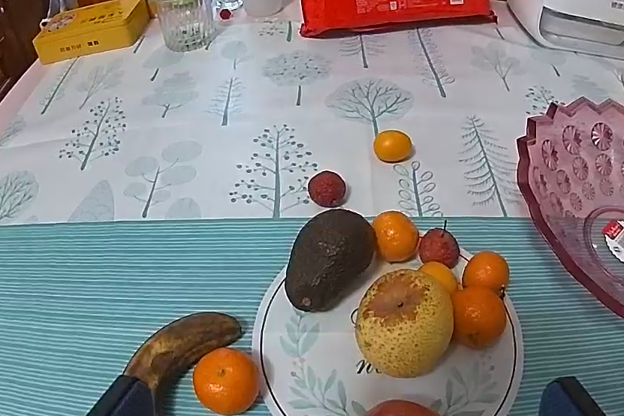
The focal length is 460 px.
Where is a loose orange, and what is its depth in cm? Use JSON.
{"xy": [225, 380], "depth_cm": 28.1}
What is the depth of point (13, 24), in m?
1.270
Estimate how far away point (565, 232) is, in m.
0.372
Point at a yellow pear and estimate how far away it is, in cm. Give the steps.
Position in the image: (405, 323)
Edges: (403, 269), (403, 378)
Span in the image = 378 − 269 = 109 px
Actual span ≈ 7.0 cm
Distance = focal length × actual span ÷ span in the image = 460 × 7.0 ÷ 109 = 29.5 cm
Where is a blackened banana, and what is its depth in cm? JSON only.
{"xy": [170, 380], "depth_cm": 30.3}
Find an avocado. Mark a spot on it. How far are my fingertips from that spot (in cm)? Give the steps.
Where the fingertips would meet: at (339, 370), depth ≈ 13.1 cm
Avocado: at (330, 258), depth ≈ 32.2 cm
Ahead = object depth − fingertip depth = 32.2 − 13.1 = 19.1 cm
Right of the fingertips ≈ -0.7 cm
Down from the fingertips ≈ -2.9 cm
Distance = √(ahead² + right² + down²) = √(19.1² + (-0.7)² + (-2.9)²) = 19.3 cm
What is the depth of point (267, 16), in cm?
63.7
